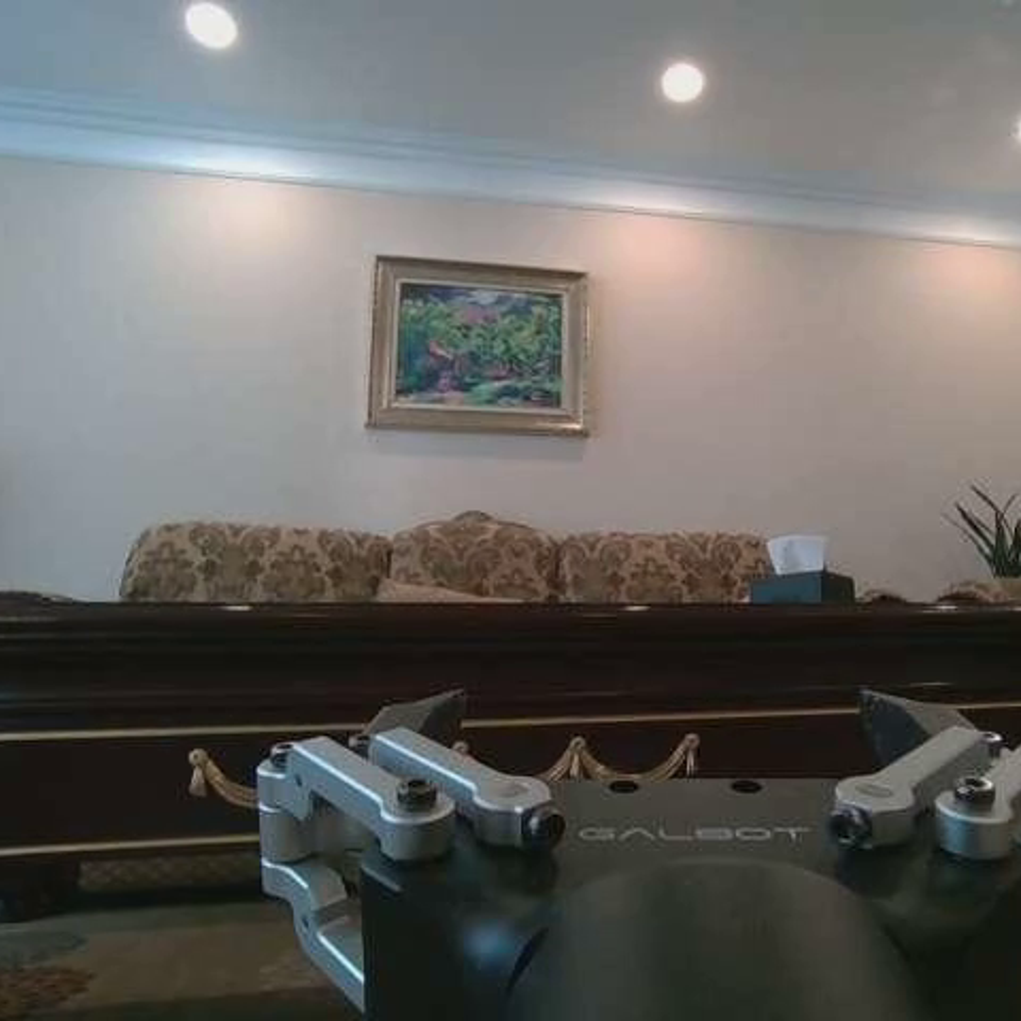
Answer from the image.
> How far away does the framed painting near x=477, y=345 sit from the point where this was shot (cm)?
From where the picture was taken, the framed painting near x=477, y=345 is about 308.7 cm away.
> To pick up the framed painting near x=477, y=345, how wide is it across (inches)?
The true width of the framed painting near x=477, y=345 is 30.9 in.
